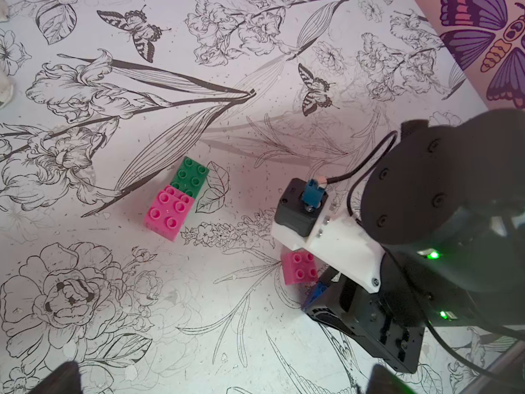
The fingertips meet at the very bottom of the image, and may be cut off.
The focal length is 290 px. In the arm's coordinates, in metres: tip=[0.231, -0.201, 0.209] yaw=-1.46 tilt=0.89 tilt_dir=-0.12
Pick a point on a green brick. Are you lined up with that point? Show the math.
Green brick: pixel (192, 175)
Where the gripper would land if lowered vertically: (169, 357)
Offset right in the picture ≈ 0.012 m
Offset up in the picture ≈ 0.170 m
Picture right, in the arm's axes = (cos(yaw), sin(yaw)) = (cos(-1.46), sin(-1.46)) = (0.111, -0.994)
Picture up, in the arm's axes = (-sin(yaw), cos(yaw)) = (0.994, 0.111)
Move = offset right × picture right + offset up × picture up = 0.012 × (0.111, -0.994) + 0.170 × (0.994, 0.111) = (0.170, 0.007) m
New position = tip + move = (0.231, -0.201) + (0.170, 0.007) = (0.401, -0.194) m
Distance to move = √(0.170² + 0.007²) = 0.170 m
Lined up (within 0.02 m)? 0.170 ≥ 0.02, so no
